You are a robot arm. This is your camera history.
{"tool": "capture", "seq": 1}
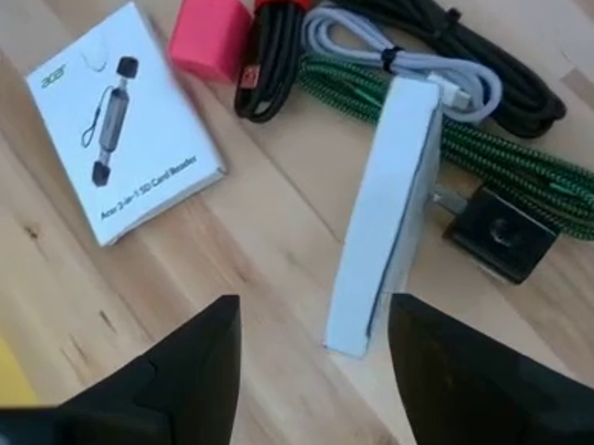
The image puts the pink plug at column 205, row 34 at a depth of 10 inches.
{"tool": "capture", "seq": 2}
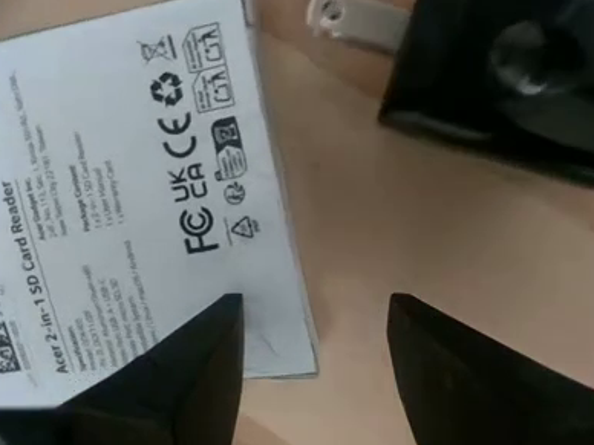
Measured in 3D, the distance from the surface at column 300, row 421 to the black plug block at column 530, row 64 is 4 inches.
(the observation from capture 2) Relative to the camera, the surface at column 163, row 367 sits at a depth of 3 inches.
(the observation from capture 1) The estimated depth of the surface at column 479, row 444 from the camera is 3 inches.
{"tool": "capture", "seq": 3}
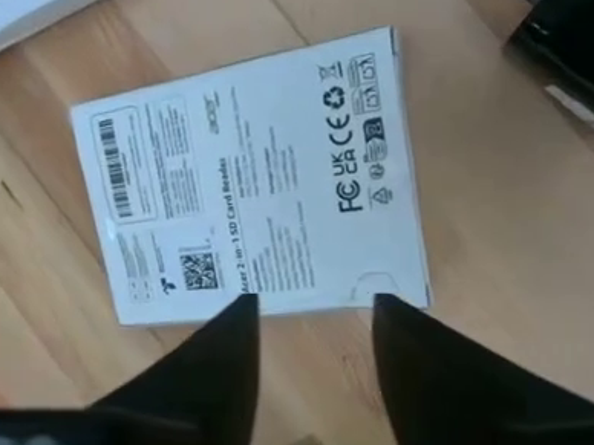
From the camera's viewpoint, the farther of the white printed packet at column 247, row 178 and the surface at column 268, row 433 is the surface at column 268, row 433.
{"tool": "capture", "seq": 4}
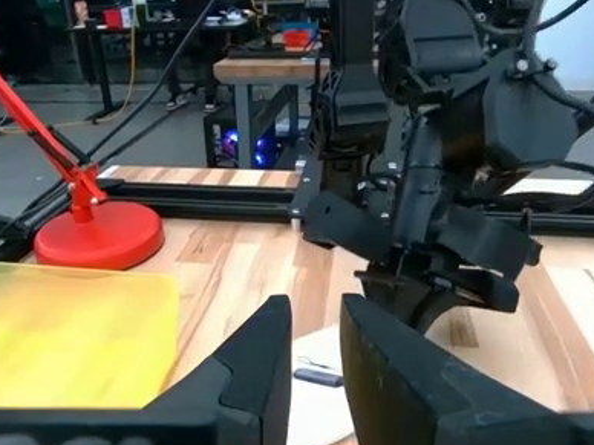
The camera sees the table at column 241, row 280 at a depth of 20 inches.
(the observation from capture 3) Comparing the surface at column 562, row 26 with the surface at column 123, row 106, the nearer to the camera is the surface at column 562, row 26.
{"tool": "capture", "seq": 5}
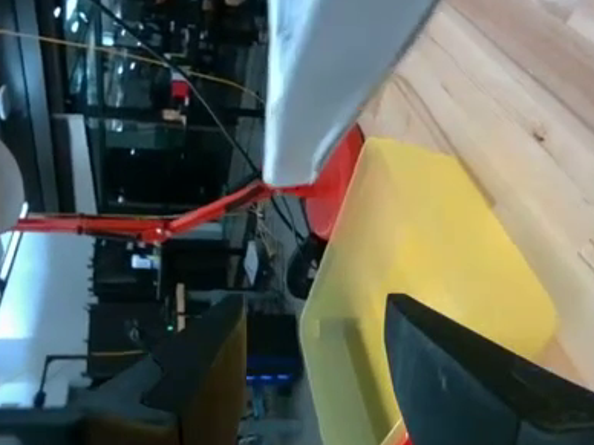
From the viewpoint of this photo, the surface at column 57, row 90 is 174 inches away.
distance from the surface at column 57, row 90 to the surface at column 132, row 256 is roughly 68 inches
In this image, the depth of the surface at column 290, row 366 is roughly 133 inches.
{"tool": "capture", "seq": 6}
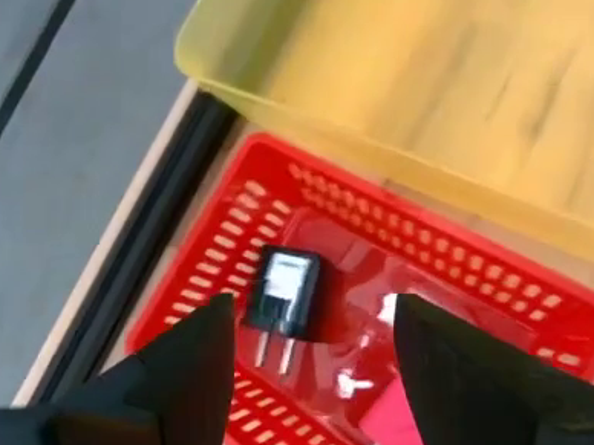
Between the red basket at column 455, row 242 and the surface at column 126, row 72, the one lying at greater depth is the surface at column 126, row 72.
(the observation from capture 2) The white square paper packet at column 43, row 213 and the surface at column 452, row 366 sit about 3 inches from each other.
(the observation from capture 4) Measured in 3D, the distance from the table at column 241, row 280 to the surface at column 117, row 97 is 177 inches.
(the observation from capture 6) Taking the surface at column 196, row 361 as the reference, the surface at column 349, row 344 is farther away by 6 inches.
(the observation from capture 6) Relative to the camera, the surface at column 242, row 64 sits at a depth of 10 inches.
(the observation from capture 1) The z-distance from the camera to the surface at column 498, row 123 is 10 inches.
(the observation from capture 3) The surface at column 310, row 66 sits 6 inches from the camera.
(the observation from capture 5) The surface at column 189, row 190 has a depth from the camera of 190 inches.
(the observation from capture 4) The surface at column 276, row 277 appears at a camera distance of 21 inches.
